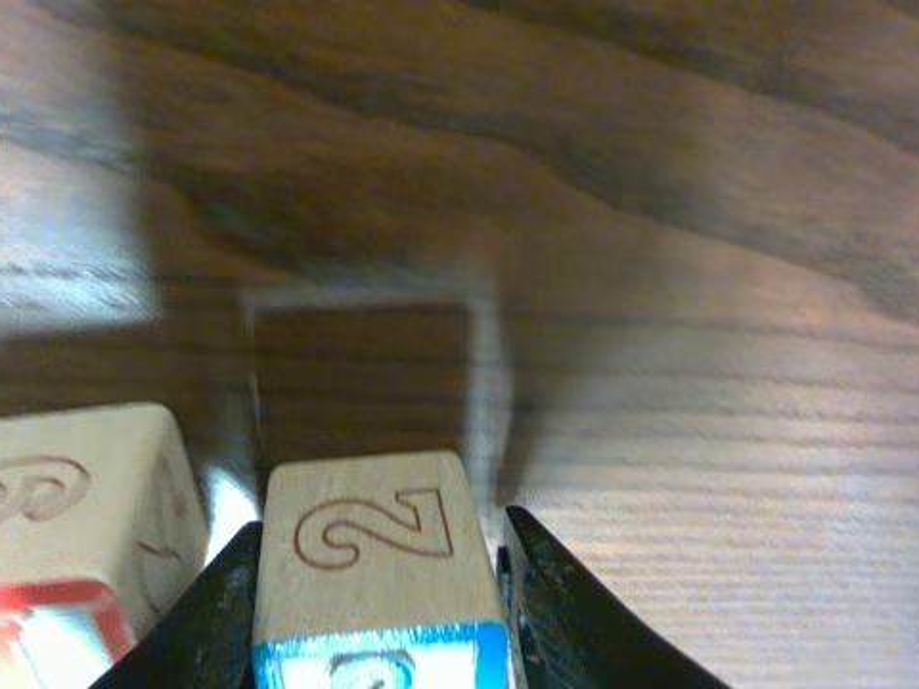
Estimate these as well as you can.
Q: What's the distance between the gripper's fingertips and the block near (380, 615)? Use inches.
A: 0.9 in
